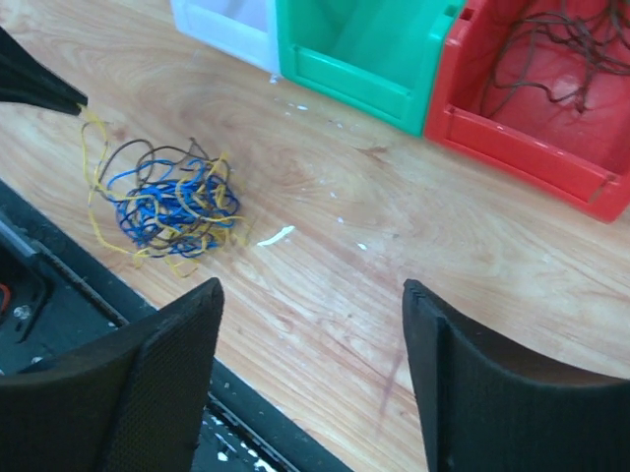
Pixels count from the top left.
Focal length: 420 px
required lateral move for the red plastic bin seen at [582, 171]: right
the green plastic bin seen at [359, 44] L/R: right
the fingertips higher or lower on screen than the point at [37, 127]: lower
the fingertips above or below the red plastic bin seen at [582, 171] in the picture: below
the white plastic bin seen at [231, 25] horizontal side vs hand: left
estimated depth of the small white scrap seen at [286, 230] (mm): 333
